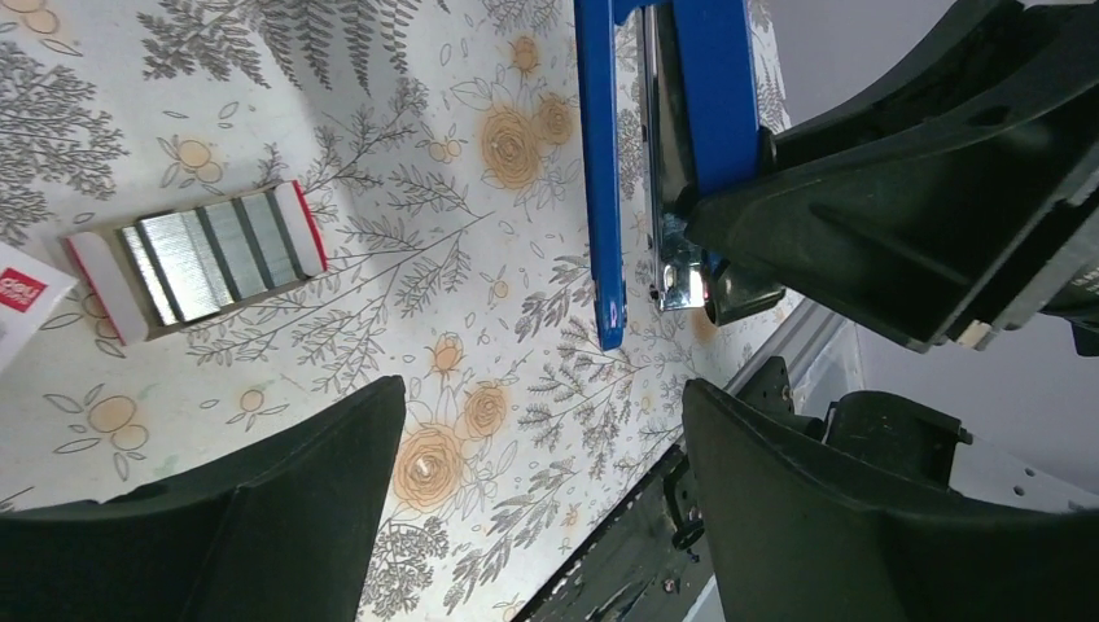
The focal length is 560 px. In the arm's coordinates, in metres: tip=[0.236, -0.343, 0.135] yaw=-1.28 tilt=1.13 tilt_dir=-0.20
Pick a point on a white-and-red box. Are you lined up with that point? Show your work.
White-and-red box: at (35, 284)
Spot straight below the gripper: (340, 369)
Error right in the picture: about -0.098 m
Error up in the picture: about 0.028 m
Picture right, in the arm's axes = (cos(yaw), sin(yaw)) = (cos(-1.28), sin(-1.28)) = (0.287, -0.958)
Picture up, in the arm's axes = (-sin(yaw), cos(yaw)) = (0.958, 0.287)
Move = error right * picture right + error up * picture up = -0.098 * (0.287, -0.958) + 0.028 * (0.958, 0.287) = (-0.001, 0.102) m
Goal = tip + move = (0.236, -0.343) + (-0.001, 0.102) = (0.235, -0.241) m
Length of the move = sqrt((-0.001)^2 + 0.102^2) = 0.102 m
Lined up (within 0.02 m)? 0.102 >= 0.02, so no
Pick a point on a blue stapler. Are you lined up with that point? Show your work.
Blue stapler: at (700, 115)
Spot straight below the gripper: (340, 369)
Error right in the picture: about 0.032 m
Error up in the picture: about 0.075 m
Picture right, in the arm's axes = (cos(yaw), sin(yaw)) = (cos(-1.28), sin(-1.28)) = (0.287, -0.958)
Picture up, in the arm's axes = (-sin(yaw), cos(yaw)) = (0.958, 0.287)
Move = error right * picture right + error up * picture up = 0.032 * (0.287, -0.958) + 0.075 * (0.958, 0.287) = (0.081, -0.009) m
Goal = tip + move = (0.236, -0.343) + (0.081, -0.009) = (0.317, -0.352) m
Length of the move = sqrt(0.081^2 + (-0.009)^2) = 0.081 m
Lined up (within 0.02 m)? 0.081 >= 0.02, so no
